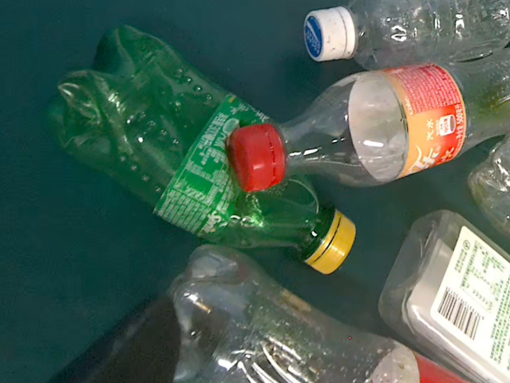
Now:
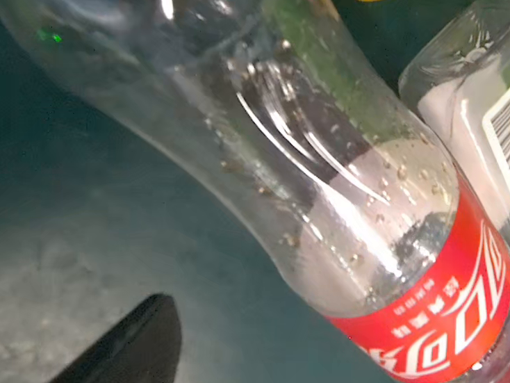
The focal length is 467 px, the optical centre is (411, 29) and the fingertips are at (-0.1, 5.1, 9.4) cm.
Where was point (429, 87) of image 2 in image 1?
[395, 306]
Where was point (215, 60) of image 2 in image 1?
[236, 370]
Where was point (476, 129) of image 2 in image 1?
[431, 322]
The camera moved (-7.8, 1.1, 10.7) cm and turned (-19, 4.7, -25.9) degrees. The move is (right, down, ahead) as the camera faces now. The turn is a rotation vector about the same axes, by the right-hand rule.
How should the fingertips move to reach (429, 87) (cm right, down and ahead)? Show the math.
In image 1: (395, 306)
Lens distortion: small, but non-square pixels can throw off triangulation
Depth by eye ≈ 17.5 cm
Right of the camera ≈ 0.7 cm
Down from the camera ≈ 2.0 cm
Offset = (right, down, depth) - fingertips = (0.7, 2.0, 17.5) - (-0.1, 5.1, 9.4) = (0.8, -3.1, 8.1) cm
Would the fingertips close on that exact spot? no
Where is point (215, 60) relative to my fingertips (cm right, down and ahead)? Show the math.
In image 1: (236, 370)
Lens distortion: small, but non-square pixels can throw off triangulation
Depth by eye ≈ 9.7 cm
Right of the camera = (x - centre x) · depth / focal length = (215 - 411) · 9.7 / 467 = -4.1 cm
Down from the camera = (y - centre y) · depth / focal length = (60 - 29) · 9.7 / 467 = 0.6 cm
Offset = (right, down, depth) - fingertips = (-4.1, 0.6, 9.7) - (-0.1, 5.1, 9.4) = (-4.0, -4.5, 0.3) cm
Would the fingertips close on that exact spot? no
